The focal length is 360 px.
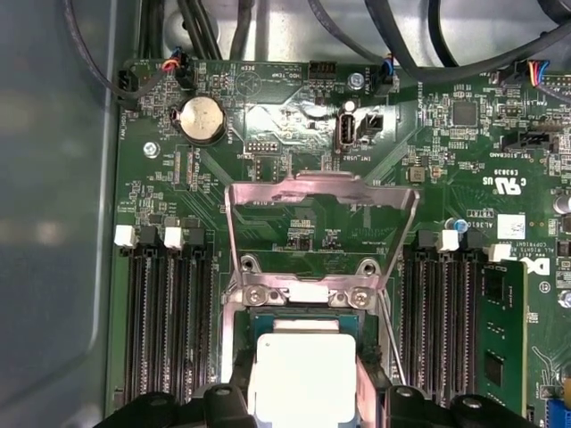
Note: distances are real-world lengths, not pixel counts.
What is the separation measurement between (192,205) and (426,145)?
113 mm

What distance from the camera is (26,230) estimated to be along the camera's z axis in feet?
0.37

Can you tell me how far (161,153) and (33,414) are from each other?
0.363 feet

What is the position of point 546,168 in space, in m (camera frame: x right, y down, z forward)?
(0.124, -0.024, 0.165)

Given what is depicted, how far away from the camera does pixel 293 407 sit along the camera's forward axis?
0.484ft

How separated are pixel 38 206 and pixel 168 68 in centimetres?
7.4

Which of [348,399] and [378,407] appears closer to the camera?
[378,407]

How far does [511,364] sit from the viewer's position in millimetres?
134

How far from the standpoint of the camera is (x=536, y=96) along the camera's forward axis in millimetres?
166

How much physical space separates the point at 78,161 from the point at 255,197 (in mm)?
74

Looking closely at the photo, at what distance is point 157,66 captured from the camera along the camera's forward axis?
166mm

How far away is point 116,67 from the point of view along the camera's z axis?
163 mm

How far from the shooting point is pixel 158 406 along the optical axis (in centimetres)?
9.5

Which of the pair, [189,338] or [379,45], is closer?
[189,338]

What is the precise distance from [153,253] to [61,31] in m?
0.09

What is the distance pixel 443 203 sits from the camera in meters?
0.16

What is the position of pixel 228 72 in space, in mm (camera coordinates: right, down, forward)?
(-26, -69, 167)

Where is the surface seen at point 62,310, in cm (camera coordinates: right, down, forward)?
(-8.4, 3.5, 13.2)

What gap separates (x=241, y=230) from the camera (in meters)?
0.16

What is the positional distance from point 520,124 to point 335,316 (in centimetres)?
12.6

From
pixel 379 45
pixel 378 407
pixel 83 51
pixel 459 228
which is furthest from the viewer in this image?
pixel 379 45

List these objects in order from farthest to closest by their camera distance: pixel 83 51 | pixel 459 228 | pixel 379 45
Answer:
pixel 379 45 → pixel 459 228 → pixel 83 51

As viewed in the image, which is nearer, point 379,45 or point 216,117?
point 216,117
